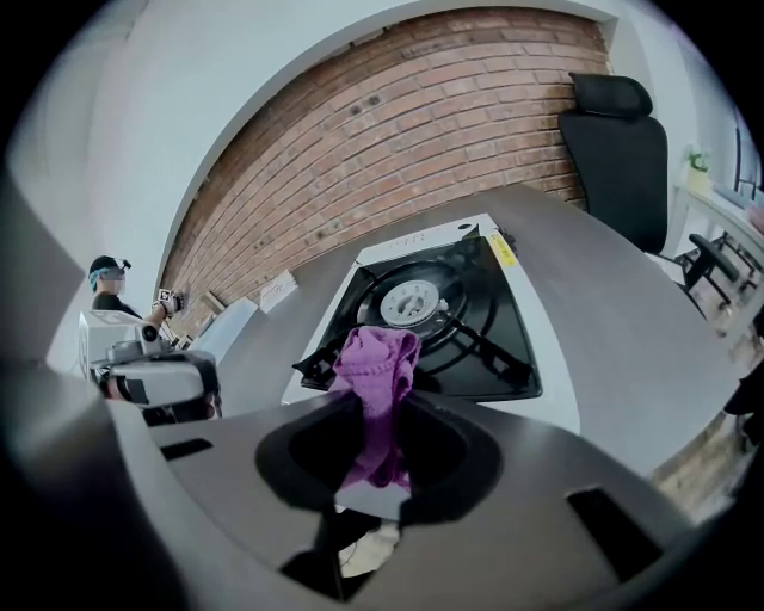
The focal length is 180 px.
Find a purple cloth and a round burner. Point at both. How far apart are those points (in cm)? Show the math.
Purple cloth: at (376, 380), depth ≈ 9.5 cm
Round burner: at (413, 300), depth ≈ 20.8 cm
Gap in the image plane ≈ 6.1 cm
Depth gap = 20.8 - 9.5 = 11.3 cm
Distance = √(gap in the image plane² + depth gap²) = √(6.1² + 11.3²) = 12.8 cm
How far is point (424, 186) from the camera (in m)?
0.602
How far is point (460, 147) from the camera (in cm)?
48.5
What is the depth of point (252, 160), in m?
0.564
